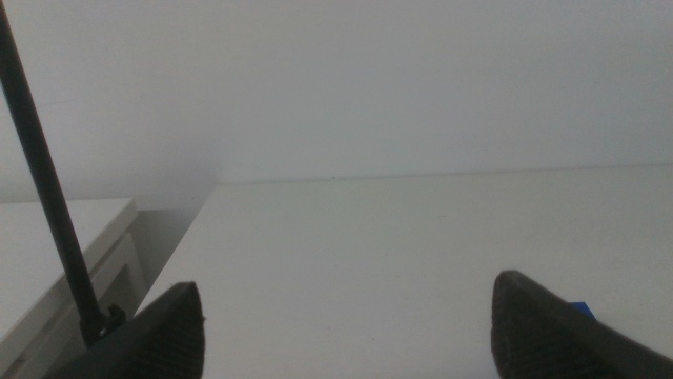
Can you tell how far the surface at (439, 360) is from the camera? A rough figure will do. roughly 0.34 m
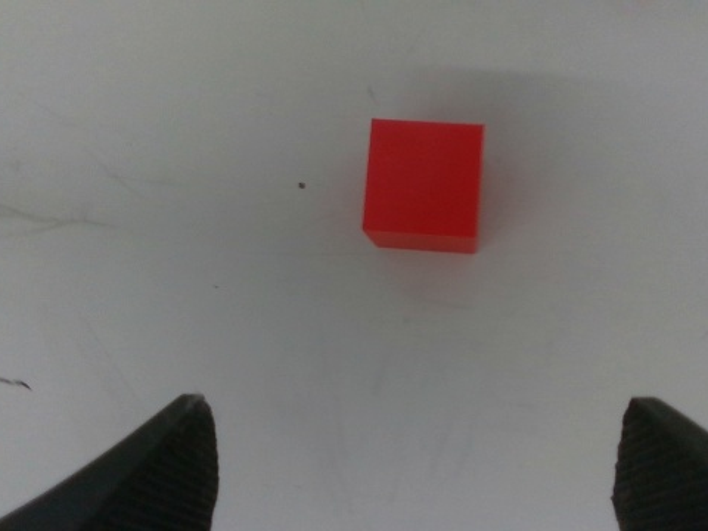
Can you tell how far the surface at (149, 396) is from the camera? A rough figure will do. roughly 0.33 m
